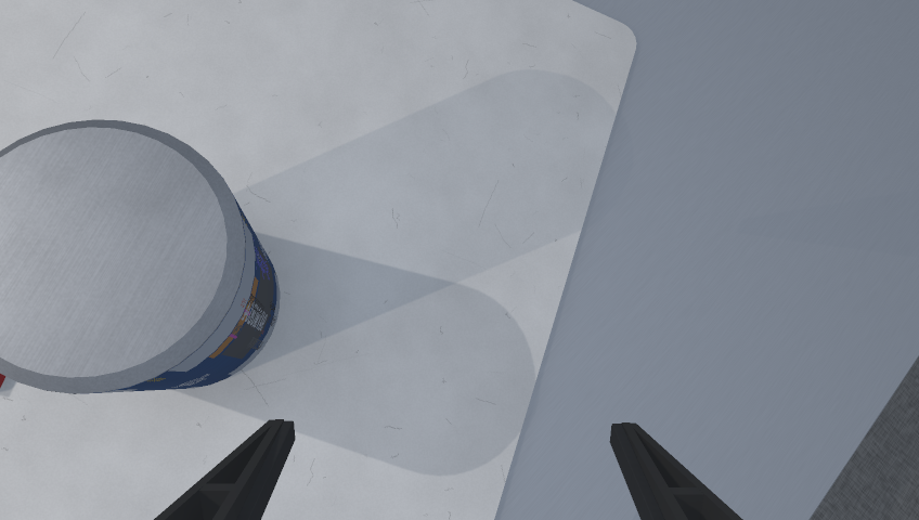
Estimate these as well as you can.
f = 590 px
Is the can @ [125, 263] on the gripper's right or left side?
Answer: Left.
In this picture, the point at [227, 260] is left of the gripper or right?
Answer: Left.
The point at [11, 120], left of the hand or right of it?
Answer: Left.
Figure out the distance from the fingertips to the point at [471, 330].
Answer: Approximately 145 millimetres.
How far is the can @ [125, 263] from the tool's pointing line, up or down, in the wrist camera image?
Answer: 31 millimetres up.
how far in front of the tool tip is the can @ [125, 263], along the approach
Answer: Approximately 29 millimetres.
